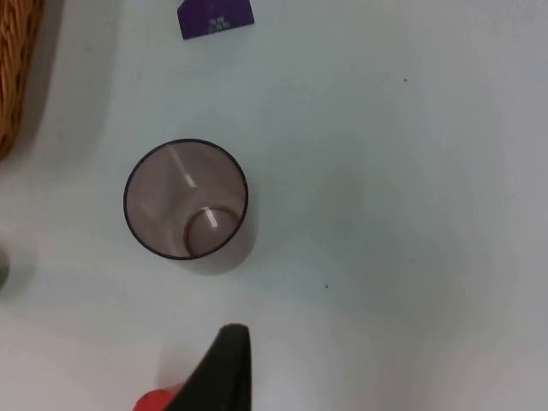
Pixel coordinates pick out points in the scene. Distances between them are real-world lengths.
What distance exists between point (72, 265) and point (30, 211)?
55 mm

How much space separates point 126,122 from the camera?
0.41m

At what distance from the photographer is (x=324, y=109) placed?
1.339ft

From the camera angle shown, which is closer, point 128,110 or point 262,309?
point 262,309

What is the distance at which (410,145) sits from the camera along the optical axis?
397mm

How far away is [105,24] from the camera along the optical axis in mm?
436

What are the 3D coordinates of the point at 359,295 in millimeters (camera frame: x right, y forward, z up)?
(61, 370, -54)

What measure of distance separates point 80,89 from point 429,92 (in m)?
0.28

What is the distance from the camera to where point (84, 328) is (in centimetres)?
37.4

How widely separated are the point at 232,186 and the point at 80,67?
0.19m

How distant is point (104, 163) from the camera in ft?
1.33

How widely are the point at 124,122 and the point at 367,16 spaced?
21.3cm

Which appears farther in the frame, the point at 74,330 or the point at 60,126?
the point at 60,126

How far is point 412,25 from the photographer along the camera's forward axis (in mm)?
423

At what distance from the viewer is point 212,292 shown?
37.6 cm

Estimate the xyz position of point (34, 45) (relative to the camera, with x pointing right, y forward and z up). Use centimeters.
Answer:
(-19.4, 42.9, 14.3)

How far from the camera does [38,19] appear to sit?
430 mm

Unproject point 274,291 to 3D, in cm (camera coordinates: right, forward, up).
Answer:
(0.1, 37.4, -5.1)

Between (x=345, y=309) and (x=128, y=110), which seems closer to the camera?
(x=345, y=309)

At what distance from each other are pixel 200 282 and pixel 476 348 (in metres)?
0.20

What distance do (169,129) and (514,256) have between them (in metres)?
0.27
